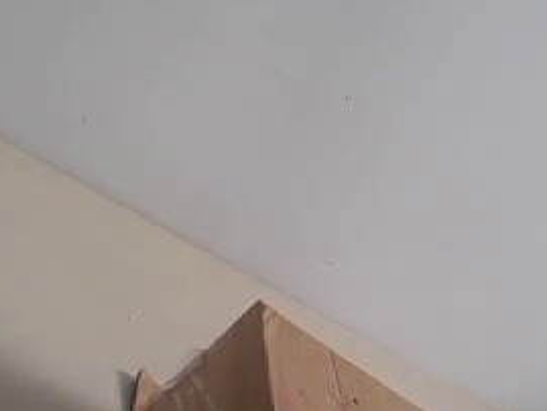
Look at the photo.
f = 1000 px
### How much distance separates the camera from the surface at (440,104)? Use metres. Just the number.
0.771

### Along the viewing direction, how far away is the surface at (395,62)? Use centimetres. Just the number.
74.2

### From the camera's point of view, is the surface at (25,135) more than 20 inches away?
Yes

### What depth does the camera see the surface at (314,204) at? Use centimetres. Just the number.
79.6

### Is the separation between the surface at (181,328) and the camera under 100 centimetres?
Yes

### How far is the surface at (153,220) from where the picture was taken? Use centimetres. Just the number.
76.8

